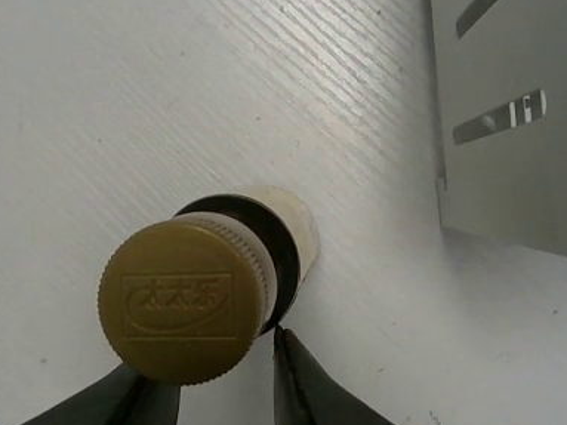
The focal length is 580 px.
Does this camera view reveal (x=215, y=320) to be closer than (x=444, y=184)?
Yes

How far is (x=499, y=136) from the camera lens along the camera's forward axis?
15.7cm

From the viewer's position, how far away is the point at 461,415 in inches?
9.50

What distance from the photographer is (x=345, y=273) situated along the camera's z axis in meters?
0.242

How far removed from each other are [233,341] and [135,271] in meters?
0.019

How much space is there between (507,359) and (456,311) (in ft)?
0.095

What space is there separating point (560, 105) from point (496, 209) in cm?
4.9

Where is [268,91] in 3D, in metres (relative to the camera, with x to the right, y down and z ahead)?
(-0.006, -0.049, 0.242)

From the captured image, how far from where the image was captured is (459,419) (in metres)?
0.241

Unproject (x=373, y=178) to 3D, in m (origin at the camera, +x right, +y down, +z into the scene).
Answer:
(0.036, -0.013, 0.241)

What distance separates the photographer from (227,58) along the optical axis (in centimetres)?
24.3

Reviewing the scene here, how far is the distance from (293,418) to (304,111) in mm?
169

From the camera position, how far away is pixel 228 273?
89mm

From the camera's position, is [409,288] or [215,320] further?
[409,288]

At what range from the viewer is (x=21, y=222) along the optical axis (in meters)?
0.250

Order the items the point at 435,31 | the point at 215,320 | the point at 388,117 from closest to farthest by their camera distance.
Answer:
the point at 215,320 → the point at 435,31 → the point at 388,117

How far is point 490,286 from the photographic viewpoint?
239 mm

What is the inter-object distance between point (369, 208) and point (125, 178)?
0.103 meters

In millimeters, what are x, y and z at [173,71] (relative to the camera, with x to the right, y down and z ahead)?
(-45, -58, 245)

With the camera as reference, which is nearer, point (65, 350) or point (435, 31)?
point (435, 31)

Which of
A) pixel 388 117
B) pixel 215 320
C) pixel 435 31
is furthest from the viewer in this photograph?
pixel 388 117

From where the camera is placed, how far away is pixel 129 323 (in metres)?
0.090

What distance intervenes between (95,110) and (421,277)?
0.503 feet
